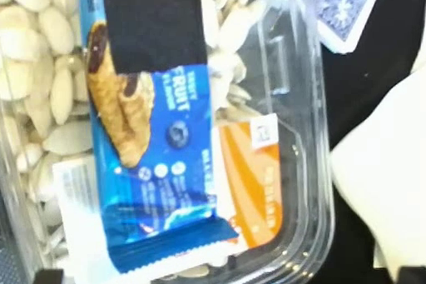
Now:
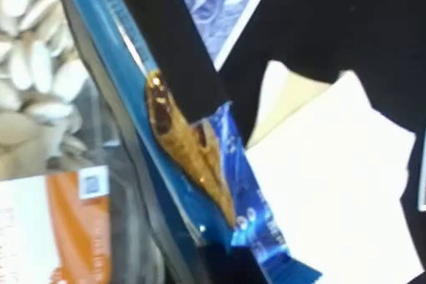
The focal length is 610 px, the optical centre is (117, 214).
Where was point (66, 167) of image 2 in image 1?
[234, 118]
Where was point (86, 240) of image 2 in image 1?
[258, 188]
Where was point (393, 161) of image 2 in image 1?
out of view
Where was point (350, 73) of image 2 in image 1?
out of view
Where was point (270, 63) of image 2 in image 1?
out of view
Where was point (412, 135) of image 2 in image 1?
out of view
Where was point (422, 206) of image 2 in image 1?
out of view
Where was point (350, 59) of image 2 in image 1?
out of view
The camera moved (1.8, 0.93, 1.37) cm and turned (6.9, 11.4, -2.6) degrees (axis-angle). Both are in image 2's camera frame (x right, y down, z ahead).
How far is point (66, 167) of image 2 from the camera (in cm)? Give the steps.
Match in image 1: (234, 118)
Lens distortion: small
With the camera's turn undone = (234, 118) rotated by (-6.9, -11.4, 2.6) degrees = (113, 196)
Disparity in x = 113 - 66 = 47 px
Pixels from centre = 113 - 117 = -4 px
Depth = (focal length × move right - pixels from centre × move ahead) / disparity = (610 × 1.8 - (-4) × 1.37) / 47 = (1098 - (-5.48)) / 47 = 1103.48 / 47 = 23.5 cm
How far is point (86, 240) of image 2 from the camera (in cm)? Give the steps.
Match in image 1: (258, 188)
Lens distortion: small
With the camera's turn undone = (258, 188) rotated by (-6.9, -11.4, 2.6) degrees = (134, 265)
Disparity in x = 134 - 86 = 48 px
Pixels from centre = 134 - 117 = 17 px
Depth = (focal length × move right - pixels from centre × move ahead) / disparity = (610 × 1.8 - 17 × 1.37) / 48 = (1098 - 23.29) / 48 = 1074.71 / 48 = 22.4 cm
